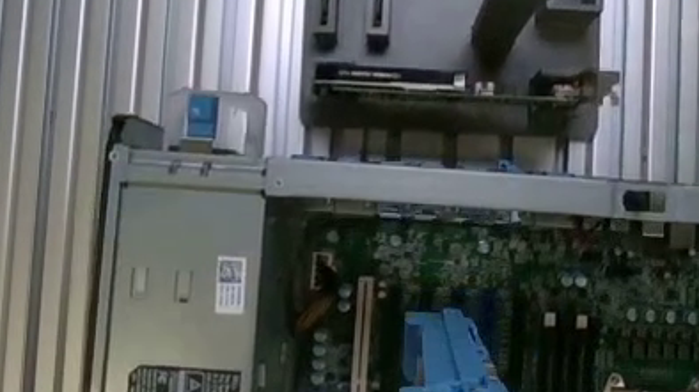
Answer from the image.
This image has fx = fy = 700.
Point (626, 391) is 2.1 centimeters above the tabletop.
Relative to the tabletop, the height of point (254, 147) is 14.1 centimeters.
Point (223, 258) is 16.5 centimeters above the tabletop.
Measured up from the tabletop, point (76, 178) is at 0.0 centimeters.
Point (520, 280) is 1.8 centimeters above the tabletop.
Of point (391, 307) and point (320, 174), point (391, 307) is lower.
